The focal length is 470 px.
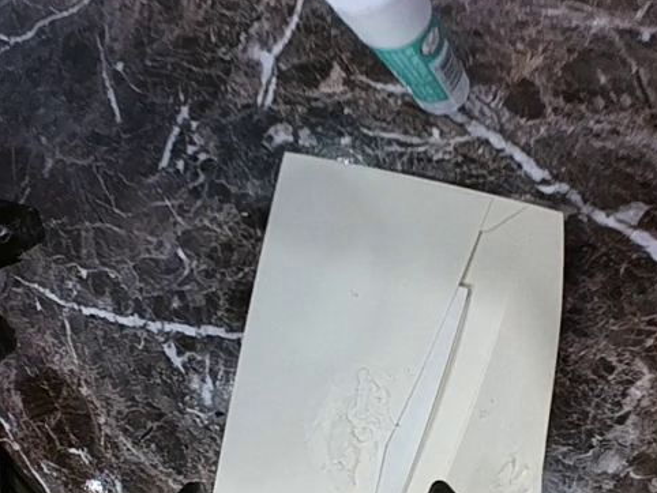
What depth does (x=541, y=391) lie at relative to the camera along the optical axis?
159 millimetres

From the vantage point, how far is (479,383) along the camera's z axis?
17.0 centimetres

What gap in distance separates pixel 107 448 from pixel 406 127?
272 millimetres

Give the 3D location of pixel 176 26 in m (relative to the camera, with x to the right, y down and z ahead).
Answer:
(-0.090, -0.133, 0.250)

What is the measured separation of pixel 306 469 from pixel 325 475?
1.0 cm

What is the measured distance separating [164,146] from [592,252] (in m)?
0.220

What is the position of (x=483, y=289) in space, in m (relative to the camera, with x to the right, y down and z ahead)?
(0.059, 0.016, 0.172)

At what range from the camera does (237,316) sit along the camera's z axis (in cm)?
22.3

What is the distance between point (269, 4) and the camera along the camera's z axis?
221mm

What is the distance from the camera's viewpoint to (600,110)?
15.4cm

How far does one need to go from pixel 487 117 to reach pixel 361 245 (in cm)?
7.4

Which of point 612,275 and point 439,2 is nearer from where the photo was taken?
point 612,275

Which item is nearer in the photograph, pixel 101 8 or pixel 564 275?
pixel 564 275

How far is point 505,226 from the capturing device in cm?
16.9

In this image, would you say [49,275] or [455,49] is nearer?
[455,49]

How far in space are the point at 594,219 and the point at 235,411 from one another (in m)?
0.185

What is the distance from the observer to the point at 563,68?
6.30 inches

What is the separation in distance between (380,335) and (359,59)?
0.121 metres

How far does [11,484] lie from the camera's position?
13.54 inches

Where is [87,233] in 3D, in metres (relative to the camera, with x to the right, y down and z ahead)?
(-0.157, -0.010, 0.279)

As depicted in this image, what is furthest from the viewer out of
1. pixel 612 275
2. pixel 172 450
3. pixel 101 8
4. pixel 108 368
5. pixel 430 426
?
pixel 101 8

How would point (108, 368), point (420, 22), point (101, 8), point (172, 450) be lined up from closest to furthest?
point (420, 22) < point (172, 450) < point (108, 368) < point (101, 8)

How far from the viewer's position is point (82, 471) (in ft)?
0.934
